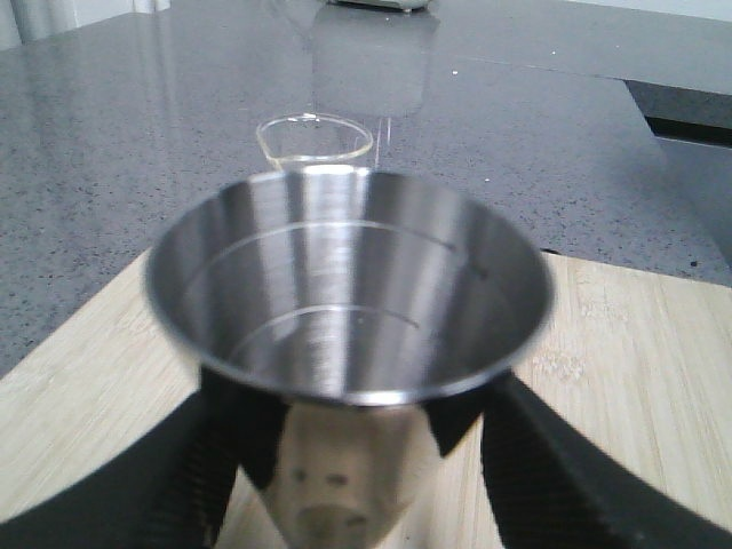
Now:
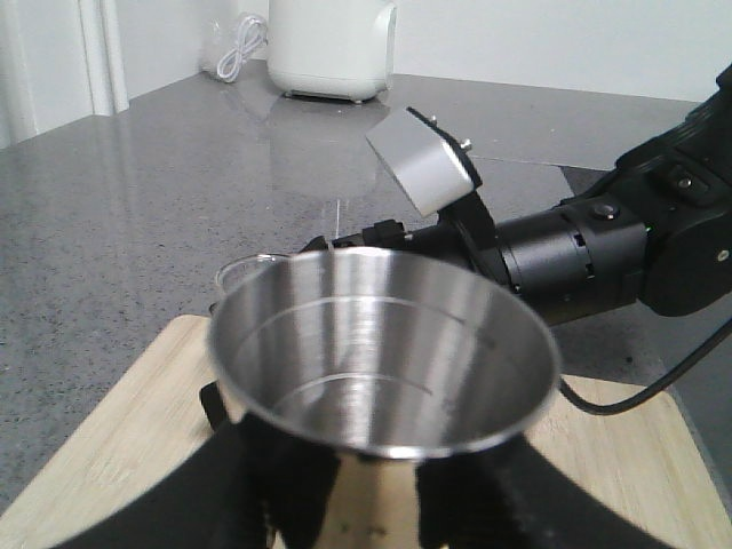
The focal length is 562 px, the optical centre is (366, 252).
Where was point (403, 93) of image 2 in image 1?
[454, 5]
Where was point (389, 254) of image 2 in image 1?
moved
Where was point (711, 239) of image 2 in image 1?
out of view
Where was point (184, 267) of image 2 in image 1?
[222, 153]
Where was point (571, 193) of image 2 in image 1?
[636, 107]
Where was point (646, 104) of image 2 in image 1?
[721, 27]
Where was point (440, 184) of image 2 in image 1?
moved
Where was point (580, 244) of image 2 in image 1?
moved
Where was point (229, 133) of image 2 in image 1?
[271, 34]
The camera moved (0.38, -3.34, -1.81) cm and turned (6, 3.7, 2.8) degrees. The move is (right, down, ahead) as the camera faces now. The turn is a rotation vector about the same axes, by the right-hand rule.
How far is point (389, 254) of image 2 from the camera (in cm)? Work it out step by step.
Match in image 1: it moved, so can't triangulate
Depth ~ 11.6 cm
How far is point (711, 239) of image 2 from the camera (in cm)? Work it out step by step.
Match in image 1: out of view, so can't triangulate
Depth ~ 25.2 cm
